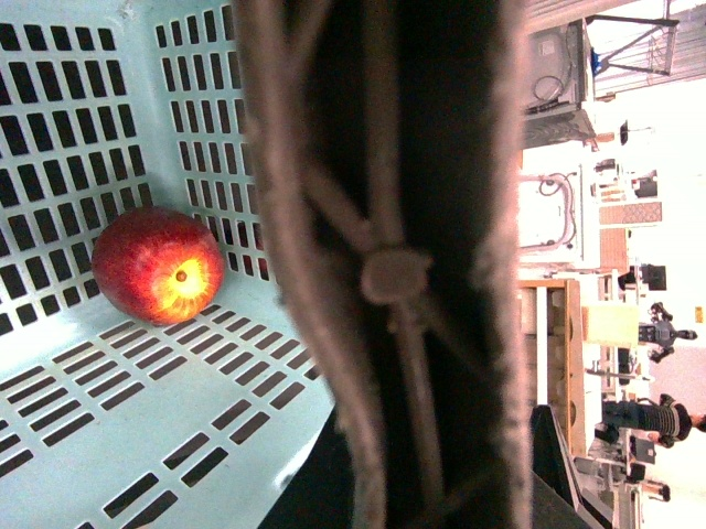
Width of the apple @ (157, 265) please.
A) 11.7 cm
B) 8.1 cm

B

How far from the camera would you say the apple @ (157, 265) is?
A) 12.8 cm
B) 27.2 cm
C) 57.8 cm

B

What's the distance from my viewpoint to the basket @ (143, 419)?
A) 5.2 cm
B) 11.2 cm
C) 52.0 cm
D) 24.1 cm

D

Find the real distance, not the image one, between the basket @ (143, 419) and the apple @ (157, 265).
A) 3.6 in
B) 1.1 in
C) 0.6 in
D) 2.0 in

A

